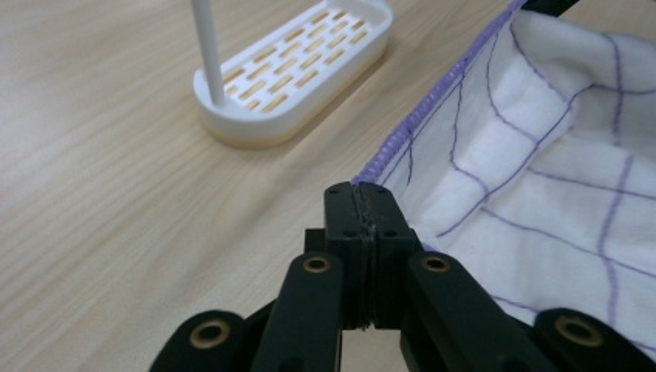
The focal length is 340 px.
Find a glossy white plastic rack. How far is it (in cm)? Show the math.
Location: (263, 92)
Opposite edges: (195, 73), (359, 73)
Size in the image = 359 - 195 = 164 px
Physical size ≈ 10.5 cm
Distance from the camera = focal length × physical size / size in the image = 340 × 10.5 / 164 = 21.8 cm
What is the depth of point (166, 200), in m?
0.175
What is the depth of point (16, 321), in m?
0.138
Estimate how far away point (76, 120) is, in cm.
19.7
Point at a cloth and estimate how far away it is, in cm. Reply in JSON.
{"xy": [512, 165], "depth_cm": 20.5}
